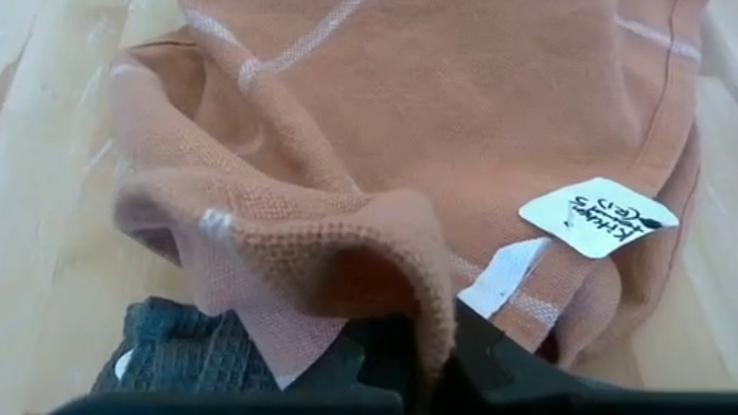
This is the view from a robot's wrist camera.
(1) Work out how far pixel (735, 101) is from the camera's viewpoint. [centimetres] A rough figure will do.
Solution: 26
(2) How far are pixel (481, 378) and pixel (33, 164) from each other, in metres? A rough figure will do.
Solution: 0.21
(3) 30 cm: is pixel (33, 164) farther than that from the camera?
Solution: no
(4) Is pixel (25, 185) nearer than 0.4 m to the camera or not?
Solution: yes
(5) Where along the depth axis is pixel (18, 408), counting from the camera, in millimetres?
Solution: 151
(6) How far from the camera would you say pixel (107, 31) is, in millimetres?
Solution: 241
